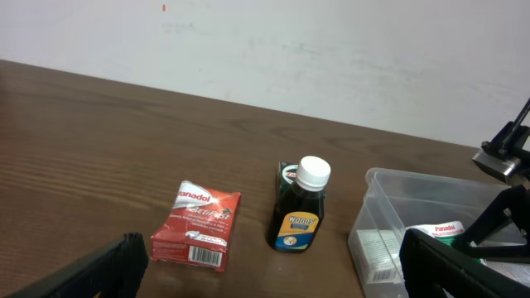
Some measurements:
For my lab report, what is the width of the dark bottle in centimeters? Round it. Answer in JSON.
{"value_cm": 5}

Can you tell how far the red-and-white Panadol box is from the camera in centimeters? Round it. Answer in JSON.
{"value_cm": 25}

